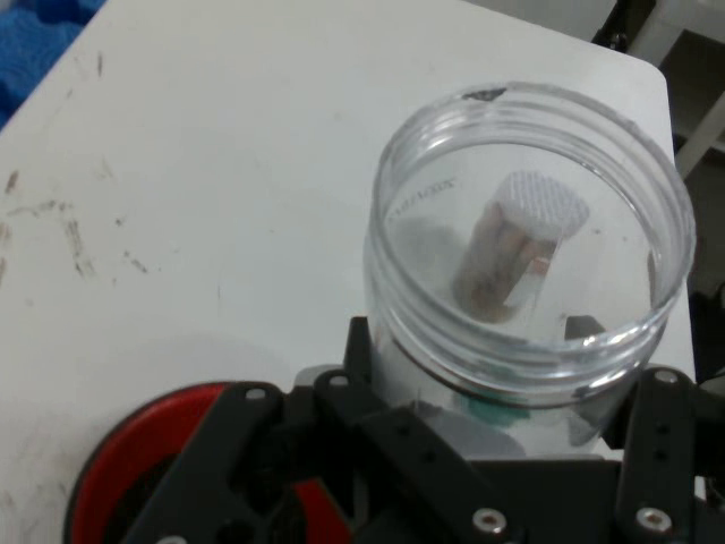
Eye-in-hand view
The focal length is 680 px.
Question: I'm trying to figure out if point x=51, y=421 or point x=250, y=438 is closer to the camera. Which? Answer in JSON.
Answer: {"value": "point x=250, y=438"}

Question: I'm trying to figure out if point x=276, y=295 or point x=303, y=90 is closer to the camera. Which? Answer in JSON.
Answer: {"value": "point x=276, y=295"}

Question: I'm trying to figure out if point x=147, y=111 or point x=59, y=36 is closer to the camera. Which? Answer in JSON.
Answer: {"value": "point x=147, y=111"}

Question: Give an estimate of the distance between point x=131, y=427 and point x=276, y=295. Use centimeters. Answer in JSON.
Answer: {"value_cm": 16.9}

